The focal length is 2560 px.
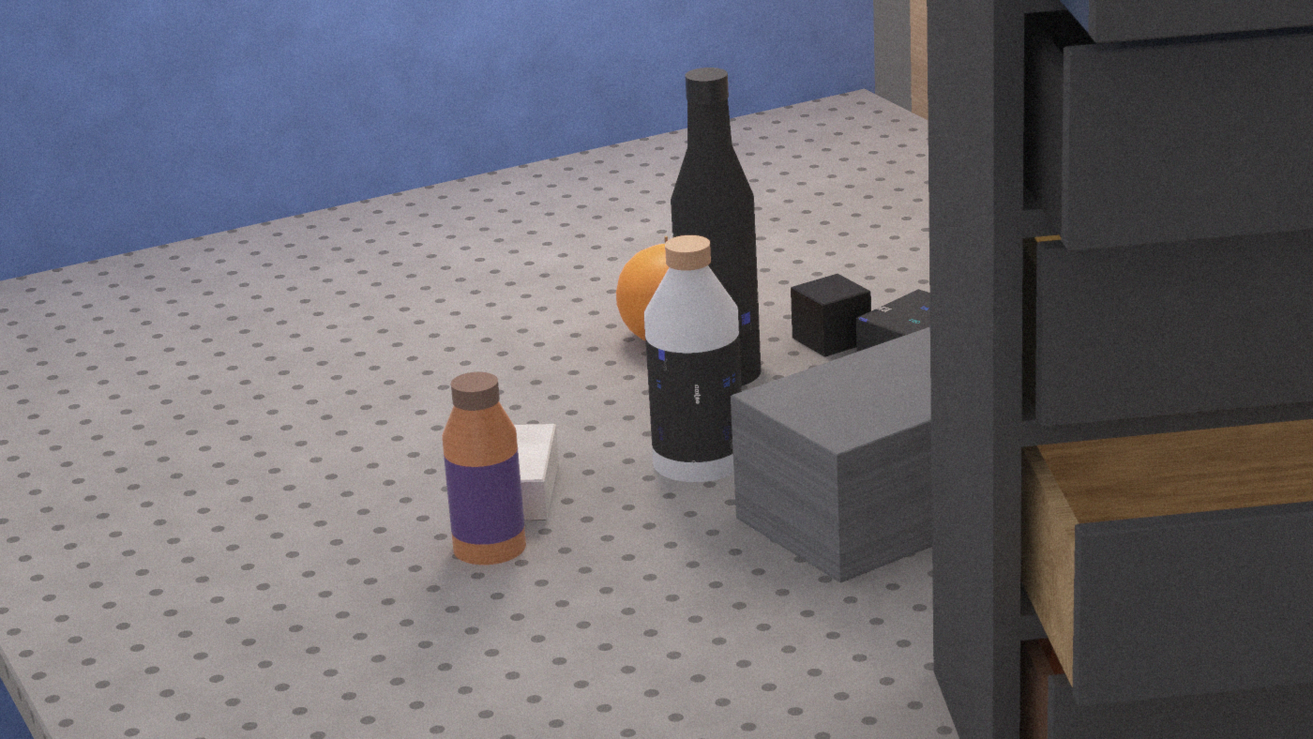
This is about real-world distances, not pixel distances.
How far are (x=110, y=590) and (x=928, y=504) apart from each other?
0.53m

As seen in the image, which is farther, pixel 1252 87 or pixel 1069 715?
pixel 1069 715

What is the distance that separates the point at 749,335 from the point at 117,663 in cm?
53.8

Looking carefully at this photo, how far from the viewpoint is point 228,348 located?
198.6 centimetres

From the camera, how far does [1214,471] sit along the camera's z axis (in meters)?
1.36

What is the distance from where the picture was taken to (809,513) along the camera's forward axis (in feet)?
5.28

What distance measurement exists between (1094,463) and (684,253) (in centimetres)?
41.3

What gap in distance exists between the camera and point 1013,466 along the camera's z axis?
50.08 inches

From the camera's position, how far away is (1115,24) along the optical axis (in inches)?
42.40

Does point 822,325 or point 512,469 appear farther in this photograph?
point 822,325

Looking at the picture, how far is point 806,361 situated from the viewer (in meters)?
1.91

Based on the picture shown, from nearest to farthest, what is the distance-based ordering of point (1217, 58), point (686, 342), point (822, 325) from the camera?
point (1217, 58), point (686, 342), point (822, 325)

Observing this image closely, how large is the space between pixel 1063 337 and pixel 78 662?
2.199 ft

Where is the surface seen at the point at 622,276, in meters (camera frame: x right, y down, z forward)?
(-0.026, -0.070, 1.928)

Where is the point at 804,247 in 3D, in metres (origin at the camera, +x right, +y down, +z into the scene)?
(0.122, -0.101, 2.111)

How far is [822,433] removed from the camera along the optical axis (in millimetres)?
1591

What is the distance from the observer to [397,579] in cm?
163.8
